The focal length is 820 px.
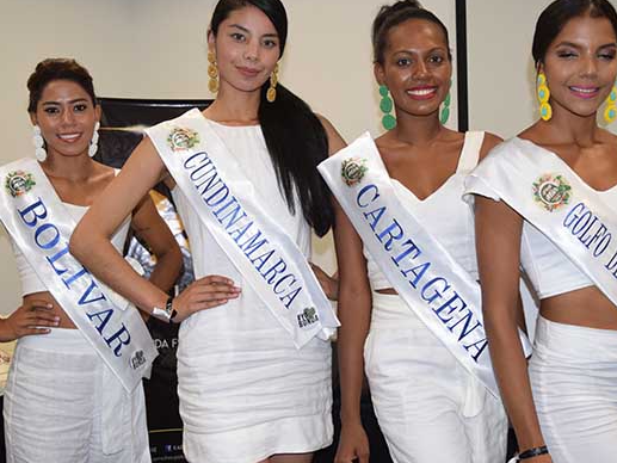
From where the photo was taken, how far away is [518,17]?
2.99 meters

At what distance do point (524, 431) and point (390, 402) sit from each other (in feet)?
0.93

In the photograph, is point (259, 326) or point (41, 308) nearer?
point (259, 326)

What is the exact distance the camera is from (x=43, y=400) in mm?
1950

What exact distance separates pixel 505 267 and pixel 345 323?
0.42m

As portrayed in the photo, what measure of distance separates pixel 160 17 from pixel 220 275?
8.83ft

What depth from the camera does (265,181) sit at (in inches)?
68.9

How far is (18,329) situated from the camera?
2055mm

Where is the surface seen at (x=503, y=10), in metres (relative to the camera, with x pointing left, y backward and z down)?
(-0.72, -3.02, -0.81)

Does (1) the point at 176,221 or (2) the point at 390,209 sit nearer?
(2) the point at 390,209

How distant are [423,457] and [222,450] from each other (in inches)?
15.2

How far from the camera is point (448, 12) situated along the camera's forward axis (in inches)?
127

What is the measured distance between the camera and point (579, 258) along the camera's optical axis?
1.49m

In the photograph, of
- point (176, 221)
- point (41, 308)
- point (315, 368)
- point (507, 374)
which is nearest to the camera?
point (507, 374)

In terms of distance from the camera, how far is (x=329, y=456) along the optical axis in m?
2.59

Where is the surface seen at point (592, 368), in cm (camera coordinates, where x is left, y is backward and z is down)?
(-51, -147, 24)

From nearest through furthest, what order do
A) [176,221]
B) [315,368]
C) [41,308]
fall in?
[315,368], [41,308], [176,221]

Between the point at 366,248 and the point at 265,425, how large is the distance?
427 millimetres

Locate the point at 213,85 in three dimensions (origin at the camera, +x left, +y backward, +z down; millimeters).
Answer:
(208, -1792, -319)

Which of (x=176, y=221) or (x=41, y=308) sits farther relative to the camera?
(x=176, y=221)

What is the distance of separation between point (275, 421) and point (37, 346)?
2.36ft

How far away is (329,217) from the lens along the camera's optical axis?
5.90 ft

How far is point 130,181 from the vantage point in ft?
5.69
